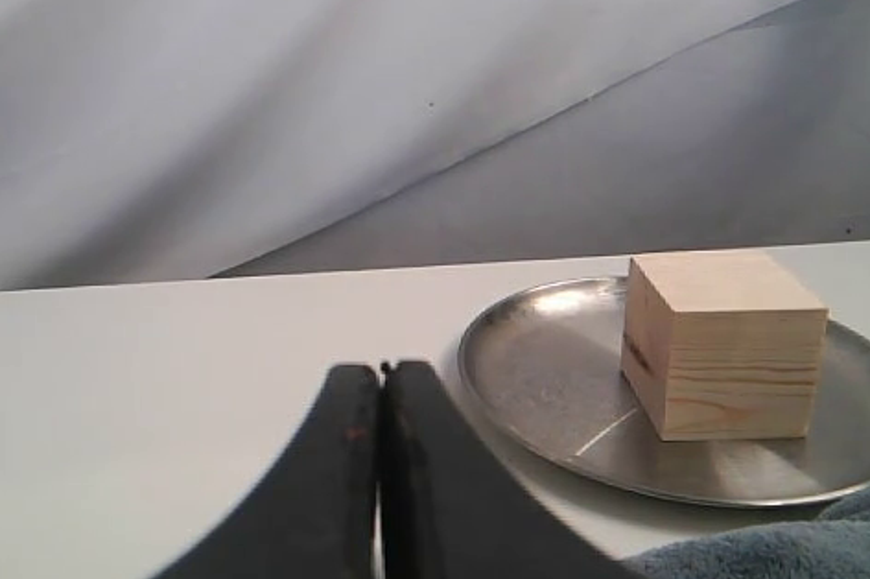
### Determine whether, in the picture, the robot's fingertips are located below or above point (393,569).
In the picture, the robot's fingertips are above point (393,569).

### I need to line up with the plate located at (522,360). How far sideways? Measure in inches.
Looks like 2.9 in right.

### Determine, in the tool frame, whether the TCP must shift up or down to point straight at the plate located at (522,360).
It's down in the gripper's frame.

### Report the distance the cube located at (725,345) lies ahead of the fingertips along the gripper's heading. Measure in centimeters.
Looks like 23.0 cm.

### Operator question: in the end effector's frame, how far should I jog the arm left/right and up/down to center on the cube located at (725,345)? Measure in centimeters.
The gripper should go 14.2 cm right and 10.5 cm down.

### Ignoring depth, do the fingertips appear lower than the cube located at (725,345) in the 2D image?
Yes.

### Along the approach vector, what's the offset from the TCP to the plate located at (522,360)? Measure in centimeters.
Approx. 30.8 cm.

